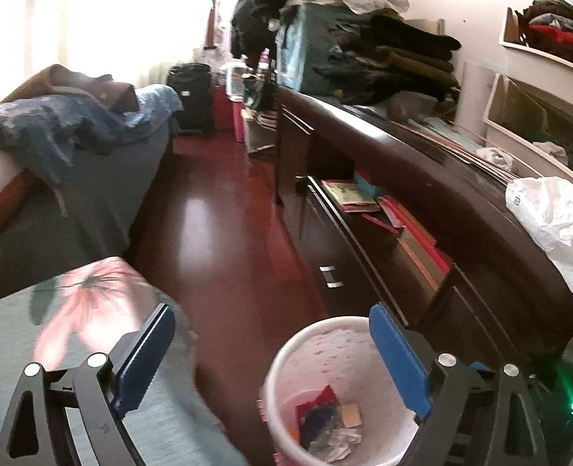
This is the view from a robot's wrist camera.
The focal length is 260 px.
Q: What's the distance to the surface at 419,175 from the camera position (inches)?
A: 13.8 in
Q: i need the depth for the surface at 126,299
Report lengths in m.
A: 0.239 m
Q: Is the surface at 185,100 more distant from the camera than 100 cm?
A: Yes
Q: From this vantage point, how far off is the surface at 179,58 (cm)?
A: 211.7 cm
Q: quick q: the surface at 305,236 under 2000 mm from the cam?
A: Yes
